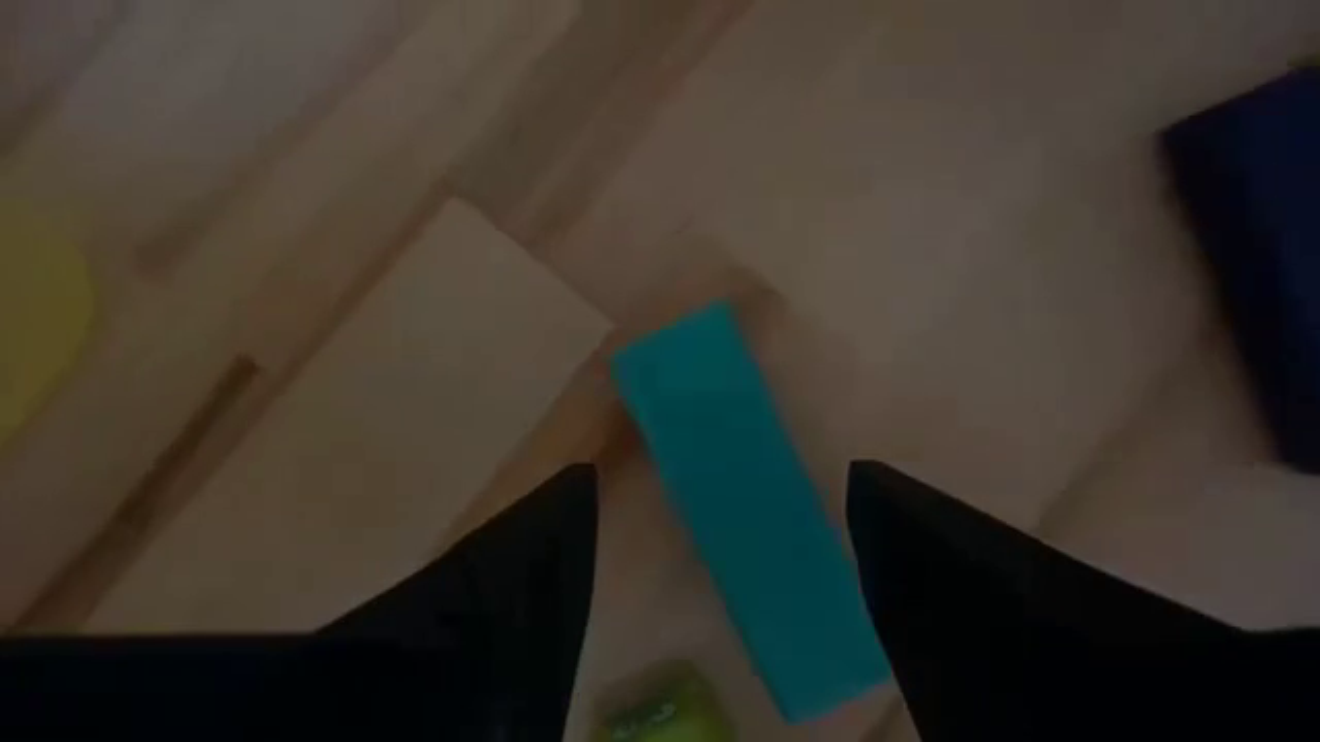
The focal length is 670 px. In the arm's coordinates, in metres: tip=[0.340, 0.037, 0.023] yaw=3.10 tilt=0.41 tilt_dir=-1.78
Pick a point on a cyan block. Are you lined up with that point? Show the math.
Cyan block: pixel (733, 541)
Spot straight below the gripper: (715, 485)
Gap right in the image ≈ 0.003 m
Gap up in the image ≈ -0.010 m
Image right, in the arm's axes = (cos(yaw), sin(yaw)) = (cos(3.10), sin(3.10)) = (-0.999, 0.042)
Image up, in the arm's axes = (-sin(yaw), cos(yaw)) = (-0.042, -0.999)
Move = gap right * image right + gap up * image up = 0.003 * (-0.999, 0.042) + (-0.010) * (-0.042, -0.999) = (-0.003, 0.010) m
Target = tip + move = (0.340, 0.037) + (-0.003, 0.010) = (0.337, 0.047) m
Length of the move = sqrt((-0.003)^2 + 0.010^2) = 0.010 m
Lined up (within 0.02 m)? 0.010 < 0.02, so yes
